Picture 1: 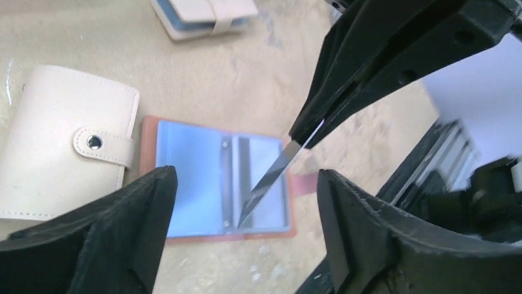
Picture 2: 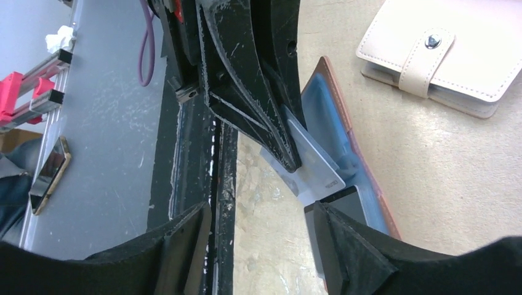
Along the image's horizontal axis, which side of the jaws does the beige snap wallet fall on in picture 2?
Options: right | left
right
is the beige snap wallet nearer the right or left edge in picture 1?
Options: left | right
left
